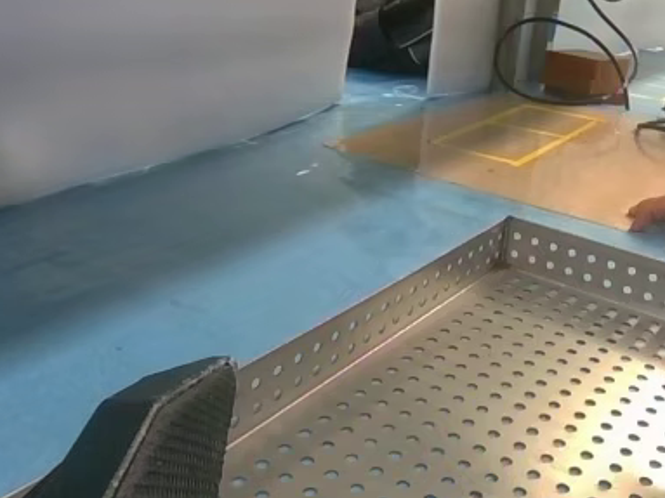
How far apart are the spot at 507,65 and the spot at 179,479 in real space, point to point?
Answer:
Measured point to point, the spot at 507,65 and the spot at 179,479 are 1119 millimeters apart.
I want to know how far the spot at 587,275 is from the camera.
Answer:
Relative to the camera, the spot at 587,275 sits at a depth of 474 millimeters.
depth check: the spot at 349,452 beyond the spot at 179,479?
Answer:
yes
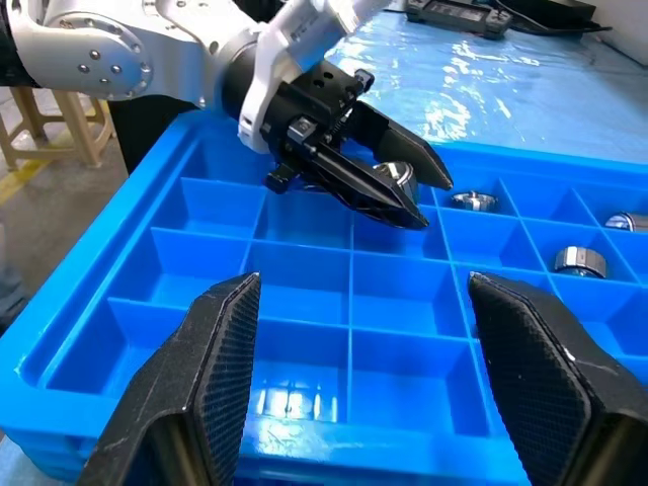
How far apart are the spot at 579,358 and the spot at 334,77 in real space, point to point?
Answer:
Measured point to point, the spot at 579,358 and the spot at 334,77 are 200 millimeters apart.
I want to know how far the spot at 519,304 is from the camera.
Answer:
Relative to the camera, the spot at 519,304 sits at a depth of 78 millimeters.
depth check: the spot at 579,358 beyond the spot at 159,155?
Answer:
no
